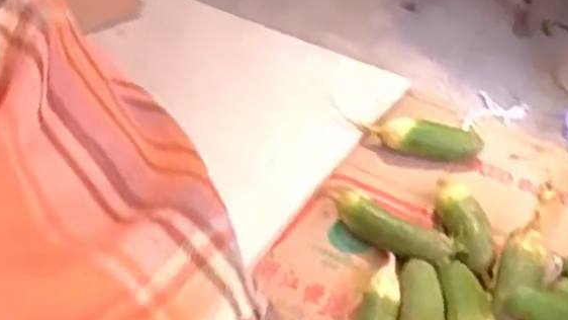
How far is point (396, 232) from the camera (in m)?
0.871
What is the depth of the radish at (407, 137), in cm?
103.3
